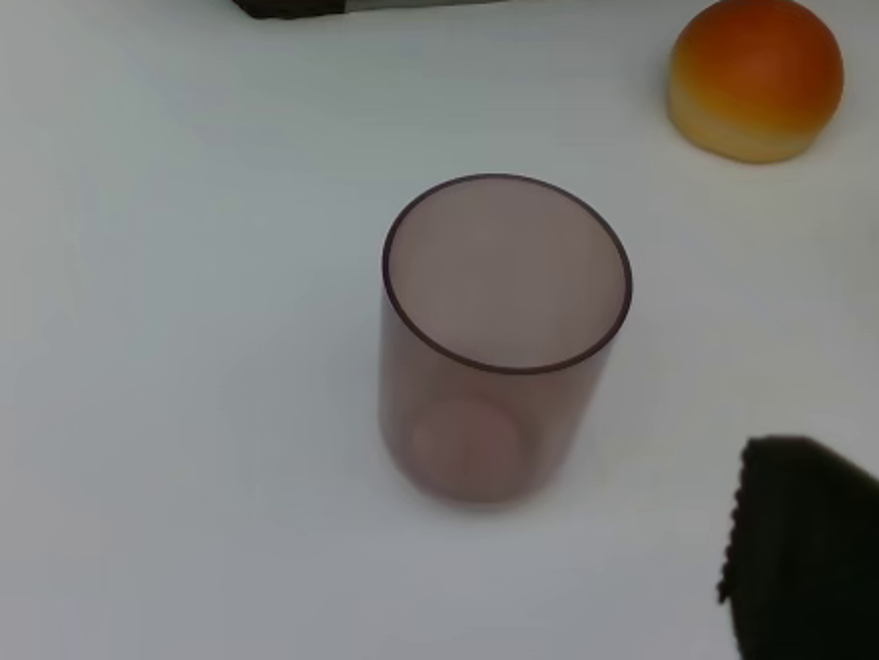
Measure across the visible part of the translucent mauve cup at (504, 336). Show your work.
Actual size ≈ 10.4 cm
Opposite edges: (499, 504), (510, 175)
Size in pixels = √((510 − 499)² + (504 − 175)²) = 329 px
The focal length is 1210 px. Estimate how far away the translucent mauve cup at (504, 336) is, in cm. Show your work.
Depth = focal length × actual size / size in pixels = 1210 × 10.4 / 329 = 38.2 cm
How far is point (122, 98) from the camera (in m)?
0.507
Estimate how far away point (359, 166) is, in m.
0.483
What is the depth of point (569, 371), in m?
0.317
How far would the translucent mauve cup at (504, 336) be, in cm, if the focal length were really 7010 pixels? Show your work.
Depth = focal length × actual size / size in pixels = 7010 × 10.4 / 329 = 221.6 cm
